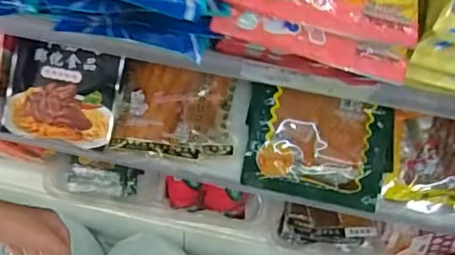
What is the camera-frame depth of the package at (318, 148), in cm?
69.4
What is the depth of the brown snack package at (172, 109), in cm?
70.5
